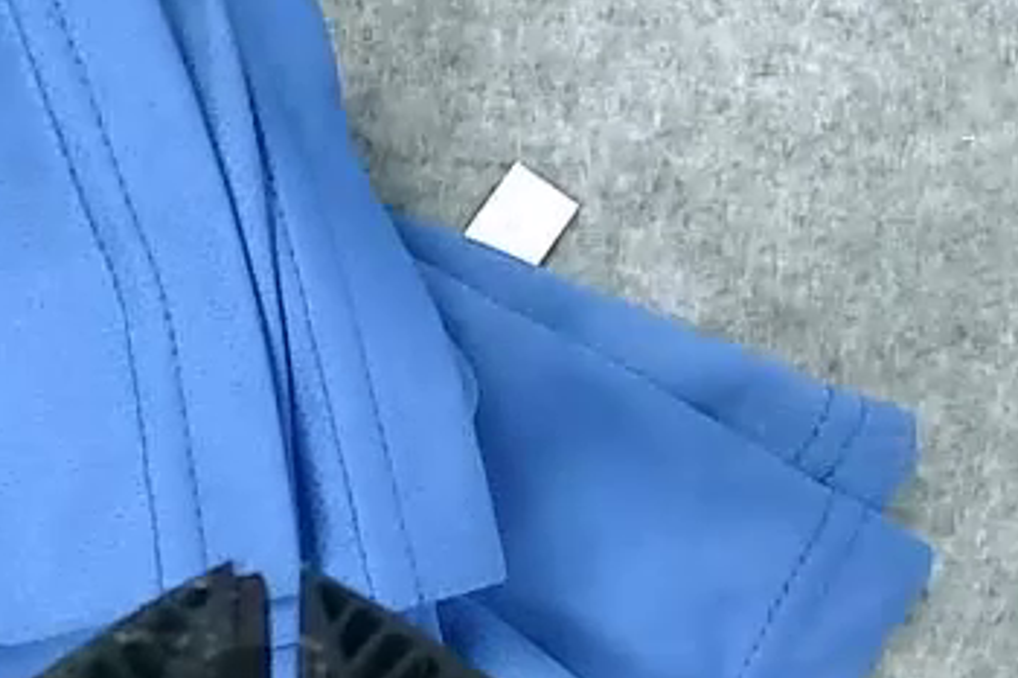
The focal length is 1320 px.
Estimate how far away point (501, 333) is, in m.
0.228
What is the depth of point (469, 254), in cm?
23.1
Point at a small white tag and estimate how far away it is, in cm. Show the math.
Pixel: (524, 213)
Endpoints: (488, 195), (560, 244)
Size in the image = sqrt((560 - 488)^2 + (244 - 195)^2) = 87 px
True size: about 1.5 cm
Distance = focal length * true size / size in the image = 1320 * 1.5 / 87 = 22.8 cm
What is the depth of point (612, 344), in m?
0.234
